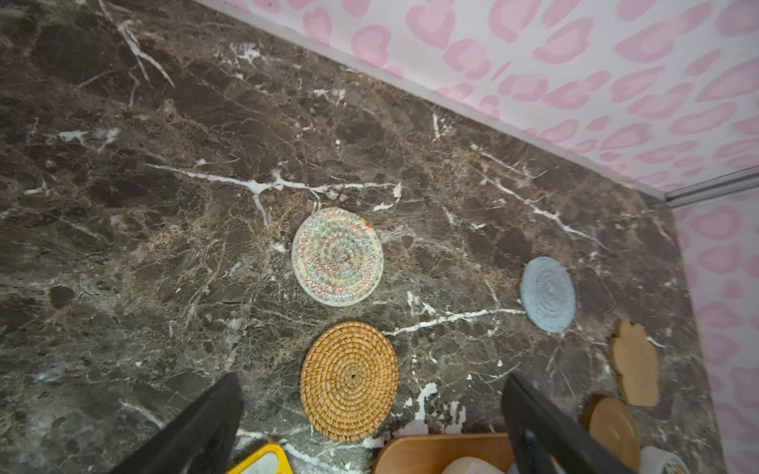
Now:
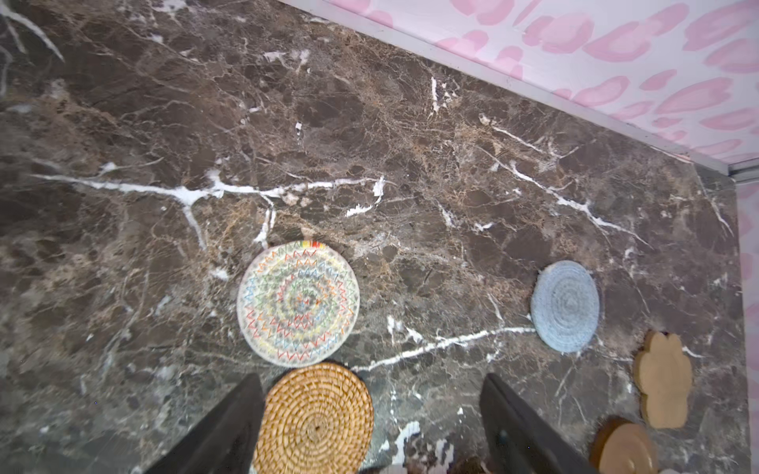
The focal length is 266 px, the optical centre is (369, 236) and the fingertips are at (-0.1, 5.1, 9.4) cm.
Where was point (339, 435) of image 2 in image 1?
[371, 382]
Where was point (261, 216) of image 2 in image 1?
[310, 206]
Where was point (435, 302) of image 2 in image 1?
[444, 283]
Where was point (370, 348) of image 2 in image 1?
[394, 317]
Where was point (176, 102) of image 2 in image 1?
[250, 120]
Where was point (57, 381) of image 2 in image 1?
[151, 324]
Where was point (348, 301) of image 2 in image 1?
[373, 270]
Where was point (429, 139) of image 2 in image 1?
[433, 158]
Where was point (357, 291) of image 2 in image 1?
[382, 266]
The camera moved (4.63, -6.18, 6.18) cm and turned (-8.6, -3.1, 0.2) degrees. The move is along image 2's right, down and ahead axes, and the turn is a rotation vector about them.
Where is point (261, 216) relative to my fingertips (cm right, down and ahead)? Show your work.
In image 1: (310, 206)
Lens distortion: small
Corrected for the turn = (310, 206) rotated by (8.6, 3.1, -0.2) degrees = (323, 165)
Shift in x = 323 - 261 = 62 px
Pixels from centre = 323 - 369 = -46 px
Depth = (focal length × move right - pixels from centre × move ahead) / shift = (266 × 4.63 - (-46) × 6.18) / 62 = (1231.58 - (-284.28)) / 62 = 1515.86 / 62 = 24.4 cm
Right of the camera = (x - centre x) × depth / focal length = (261 - 369) × 24.4 / 266 = -9.9 cm
Down from the camera = (y - centre y) × depth / focal length = (216 - 236) × 24.4 / 266 = -1.8 cm
Offset = (right, down, depth) - fingertips = (-9.9, -1.8, 24.4) - (-0.1, 5.1, 9.4) = (-9.8, -6.9, 15.0) cm
Is that point where the fingertips would close? no
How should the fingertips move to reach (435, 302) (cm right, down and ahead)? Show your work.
In image 1: (444, 283)
Lens distortion: small
Corrected for the turn = (444, 283) rotated by (8.6, 3.1, -0.2) degrees = (459, 243)
Shift in y = 243 - 302 = -59 px
Pixels from centre = 243 - 236 = 7 px
Depth = (focal length × move down - pixels from centre × move ahead) / shift = (266 × (-6.18) - 7 × 6.18) / (-59) = (-1643.88 - 43.26) / (-59) = -1687.14 / (-59) = 28.6 cm
Right of the camera ≈ 7.0 cm
Down from the camera ≈ 6.7 cm
Offset = (right, down, depth) - fingertips = (7.0, 6.7, 28.6) - (-0.1, 5.1, 9.4) = (7.1, 1.6, 19.2) cm
Is that point where the fingertips would close? no
